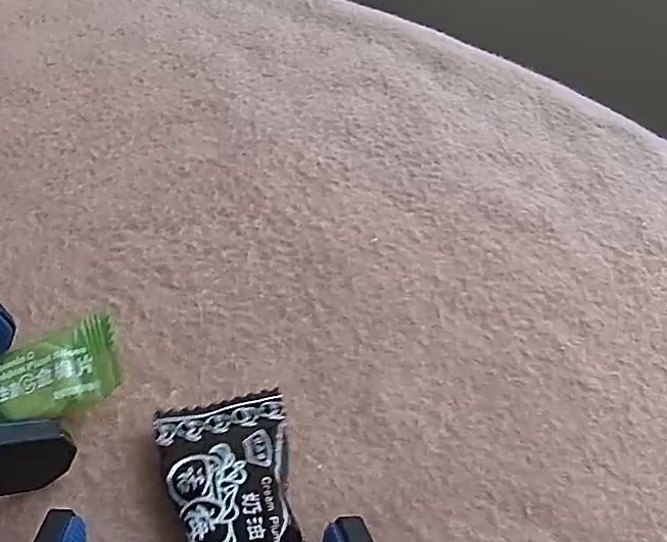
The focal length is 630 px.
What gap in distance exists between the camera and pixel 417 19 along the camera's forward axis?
2.301ft

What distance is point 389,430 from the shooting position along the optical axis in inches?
5.37

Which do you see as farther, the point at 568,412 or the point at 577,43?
the point at 577,43

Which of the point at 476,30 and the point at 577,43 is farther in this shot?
the point at 476,30

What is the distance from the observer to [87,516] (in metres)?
0.119

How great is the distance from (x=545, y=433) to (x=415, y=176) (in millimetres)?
84

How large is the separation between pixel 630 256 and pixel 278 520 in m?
0.128

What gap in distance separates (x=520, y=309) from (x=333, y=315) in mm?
49

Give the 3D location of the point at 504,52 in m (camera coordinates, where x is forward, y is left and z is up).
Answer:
(0.666, -0.199, 0.247)

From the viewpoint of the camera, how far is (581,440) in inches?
5.42

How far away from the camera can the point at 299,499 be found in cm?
12.5

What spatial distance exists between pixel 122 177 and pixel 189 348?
0.067m

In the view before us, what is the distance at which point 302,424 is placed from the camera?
0.136 meters

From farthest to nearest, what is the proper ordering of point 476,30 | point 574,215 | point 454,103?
1. point 476,30
2. point 454,103
3. point 574,215

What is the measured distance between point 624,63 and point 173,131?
560 millimetres

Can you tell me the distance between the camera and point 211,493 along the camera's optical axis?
117 mm

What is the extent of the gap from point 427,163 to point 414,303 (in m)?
0.053

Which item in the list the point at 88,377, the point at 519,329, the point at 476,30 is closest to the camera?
the point at 88,377

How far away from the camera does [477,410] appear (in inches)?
5.55

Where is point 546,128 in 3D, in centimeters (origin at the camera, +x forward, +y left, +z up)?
(20.8, -7.5, 5.1)

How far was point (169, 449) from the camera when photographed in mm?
123

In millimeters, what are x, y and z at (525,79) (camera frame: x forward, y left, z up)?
(224, -75, 73)
